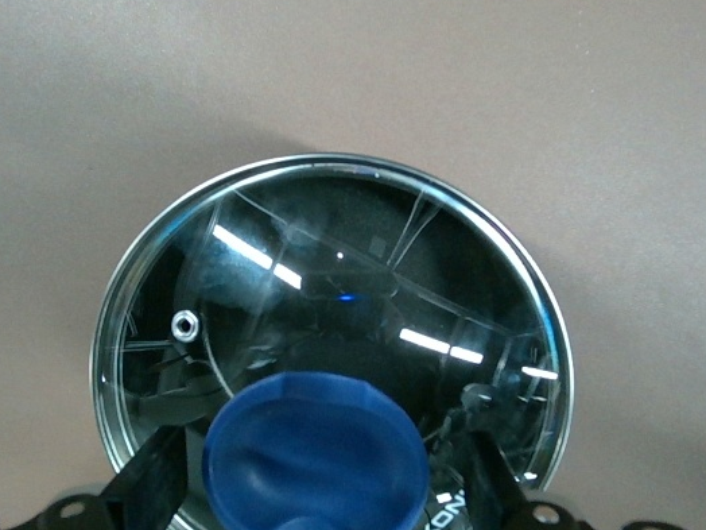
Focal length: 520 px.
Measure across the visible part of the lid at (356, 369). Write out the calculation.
Physical size ≈ 17.0 cm
Edges: (92, 369), (570, 369)
Size in pixels = 570 - 92 = 478 px
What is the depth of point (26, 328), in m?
0.276
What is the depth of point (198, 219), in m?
0.183
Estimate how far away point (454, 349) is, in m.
0.245
